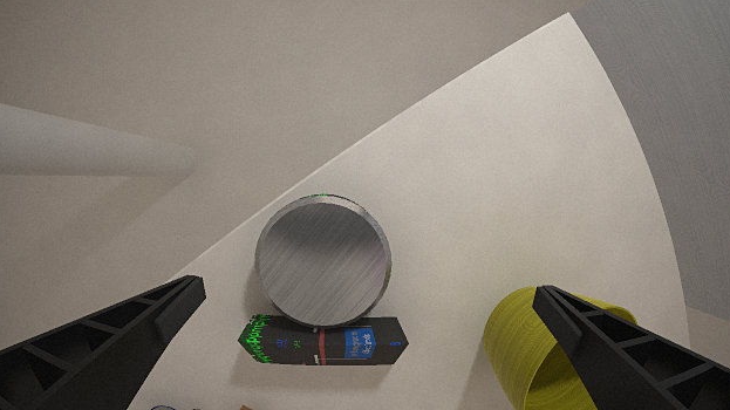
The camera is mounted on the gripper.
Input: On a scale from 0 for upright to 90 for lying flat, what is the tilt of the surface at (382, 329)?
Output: 0°
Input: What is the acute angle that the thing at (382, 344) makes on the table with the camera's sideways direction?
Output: 2°
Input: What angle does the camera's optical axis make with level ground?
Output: 84°
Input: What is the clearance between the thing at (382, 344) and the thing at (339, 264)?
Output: 0.5 centimetres
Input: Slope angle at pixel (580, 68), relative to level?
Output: 0°
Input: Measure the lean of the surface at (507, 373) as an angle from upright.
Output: 6°
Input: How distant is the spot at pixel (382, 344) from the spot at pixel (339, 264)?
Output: 5.7 centimetres
